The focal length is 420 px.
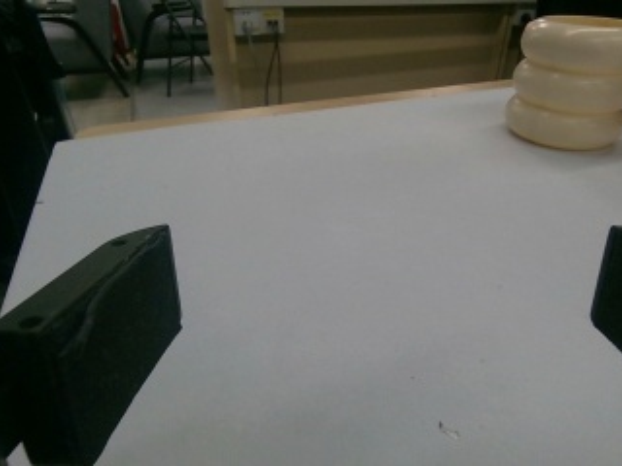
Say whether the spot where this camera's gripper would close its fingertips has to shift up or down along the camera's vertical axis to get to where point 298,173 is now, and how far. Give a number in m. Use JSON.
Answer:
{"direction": "up", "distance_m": 0.048}

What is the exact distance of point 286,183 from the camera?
1.040 ft

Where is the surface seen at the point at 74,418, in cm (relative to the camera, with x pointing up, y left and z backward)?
(-2.7, 3.4, -6.3)

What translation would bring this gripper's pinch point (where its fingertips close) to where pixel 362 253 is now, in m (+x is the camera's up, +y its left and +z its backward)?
(-0.010, -0.012, -0.129)

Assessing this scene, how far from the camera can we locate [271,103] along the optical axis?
1.637 m

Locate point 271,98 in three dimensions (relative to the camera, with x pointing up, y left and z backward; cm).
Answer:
(51.6, 14.9, -162.7)

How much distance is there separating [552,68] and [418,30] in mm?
1500

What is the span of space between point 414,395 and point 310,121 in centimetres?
33.0

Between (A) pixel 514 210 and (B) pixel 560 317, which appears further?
(A) pixel 514 210

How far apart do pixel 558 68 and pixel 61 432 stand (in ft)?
1.295

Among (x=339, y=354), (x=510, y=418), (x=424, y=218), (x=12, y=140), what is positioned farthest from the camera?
(x=12, y=140)

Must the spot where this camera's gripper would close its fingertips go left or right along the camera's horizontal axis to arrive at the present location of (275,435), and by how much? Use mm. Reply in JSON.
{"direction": "left", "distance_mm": 30}

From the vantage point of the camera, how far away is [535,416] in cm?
14.9

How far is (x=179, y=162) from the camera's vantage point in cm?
35.6

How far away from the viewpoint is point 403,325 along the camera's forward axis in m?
0.191

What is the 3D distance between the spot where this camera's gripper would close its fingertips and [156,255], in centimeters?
5.4

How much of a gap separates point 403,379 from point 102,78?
4129 mm

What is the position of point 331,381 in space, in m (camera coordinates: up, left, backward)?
(-0.059, -0.008, -0.167)

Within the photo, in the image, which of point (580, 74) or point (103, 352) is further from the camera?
point (580, 74)

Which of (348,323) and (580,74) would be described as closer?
(348,323)

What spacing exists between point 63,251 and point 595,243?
0.312 meters

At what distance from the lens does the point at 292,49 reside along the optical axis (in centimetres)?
155.9

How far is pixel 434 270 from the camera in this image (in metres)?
0.224

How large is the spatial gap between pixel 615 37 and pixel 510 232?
19.2 cm

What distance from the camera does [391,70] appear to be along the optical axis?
5.596ft

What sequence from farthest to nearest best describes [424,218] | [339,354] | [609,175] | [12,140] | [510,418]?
[12,140], [609,175], [424,218], [339,354], [510,418]

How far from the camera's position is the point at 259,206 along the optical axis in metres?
0.288
